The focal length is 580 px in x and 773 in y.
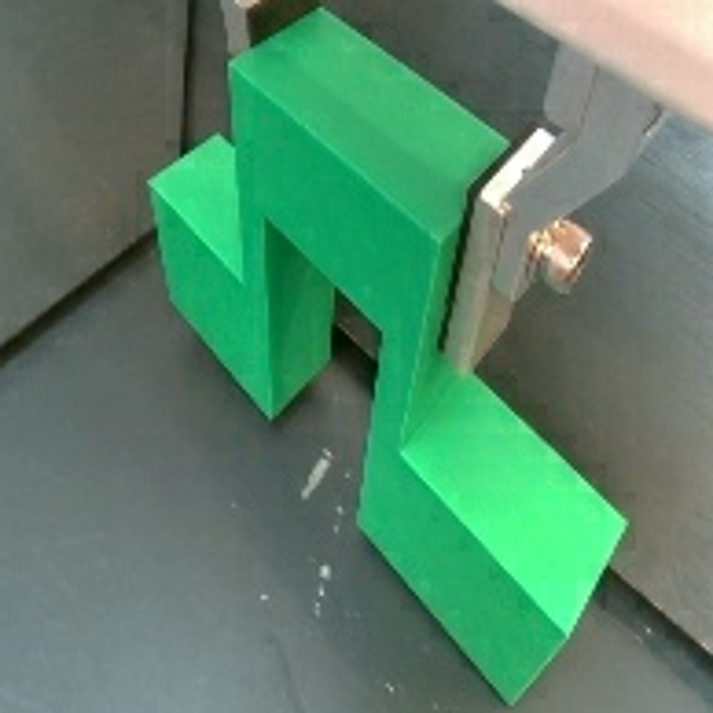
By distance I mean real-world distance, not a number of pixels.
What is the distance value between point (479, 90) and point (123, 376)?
0.513 ft

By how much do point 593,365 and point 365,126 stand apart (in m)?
0.102

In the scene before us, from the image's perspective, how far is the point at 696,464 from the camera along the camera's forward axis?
17.2 centimetres

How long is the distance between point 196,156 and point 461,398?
0.116m

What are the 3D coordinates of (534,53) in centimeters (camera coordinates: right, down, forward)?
(6.1, -7.8, 19.8)

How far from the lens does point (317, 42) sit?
0.465 feet

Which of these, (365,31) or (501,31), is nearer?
(501,31)

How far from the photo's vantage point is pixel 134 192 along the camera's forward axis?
0.815 feet

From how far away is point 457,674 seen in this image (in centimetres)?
17.2

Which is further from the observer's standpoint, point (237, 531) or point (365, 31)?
point (365, 31)

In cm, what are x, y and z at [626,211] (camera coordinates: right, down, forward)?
(8.5, -3.4, 18.3)

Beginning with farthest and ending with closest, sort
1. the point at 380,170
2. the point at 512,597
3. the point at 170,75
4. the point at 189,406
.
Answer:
the point at 170,75 > the point at 189,406 > the point at 512,597 > the point at 380,170

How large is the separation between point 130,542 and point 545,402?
5.55 inches

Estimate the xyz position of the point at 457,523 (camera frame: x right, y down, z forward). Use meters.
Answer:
(0.026, 0.032, 0.148)

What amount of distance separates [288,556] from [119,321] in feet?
0.357

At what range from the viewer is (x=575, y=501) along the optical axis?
153 mm

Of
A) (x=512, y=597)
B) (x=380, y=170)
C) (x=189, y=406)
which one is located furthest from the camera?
(x=189, y=406)

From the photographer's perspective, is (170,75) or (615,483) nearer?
(615,483)

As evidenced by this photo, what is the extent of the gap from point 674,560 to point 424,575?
2.93 inches

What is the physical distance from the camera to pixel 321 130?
4.95 inches

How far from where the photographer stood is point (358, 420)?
0.217 m

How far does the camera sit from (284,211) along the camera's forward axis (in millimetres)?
145

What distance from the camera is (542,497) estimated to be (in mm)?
152
